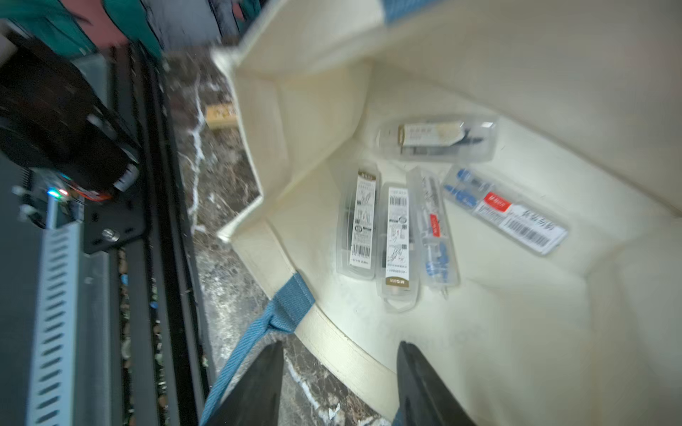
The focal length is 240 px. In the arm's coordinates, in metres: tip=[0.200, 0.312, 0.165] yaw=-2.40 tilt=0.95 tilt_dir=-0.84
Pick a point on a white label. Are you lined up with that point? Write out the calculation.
White label: at (366, 190)
Spot straight below the gripper: (336, 354)
Error right in the picture ≈ 0.032 m
Error up in the picture ≈ 0.153 m
Picture right, in the arm's axes = (cos(yaw), sin(yaw)) = (cos(-2.40), sin(-2.40)) = (-0.737, -0.675)
Picture up, in the arm's axes = (-sin(yaw), cos(yaw)) = (0.675, -0.737)
Move = error right × picture right + error up × picture up = 0.032 × (-0.737, -0.675) + 0.153 × (0.675, -0.737) = (0.080, -0.134) m
Goal = tip + move = (0.200, 0.312) + (0.080, -0.134) = (0.280, 0.178) m
Distance to move = √(0.080² + (-0.134)²) = 0.156 m
Lined up (within 0.02 m)? 0.156 ≥ 0.02, so no
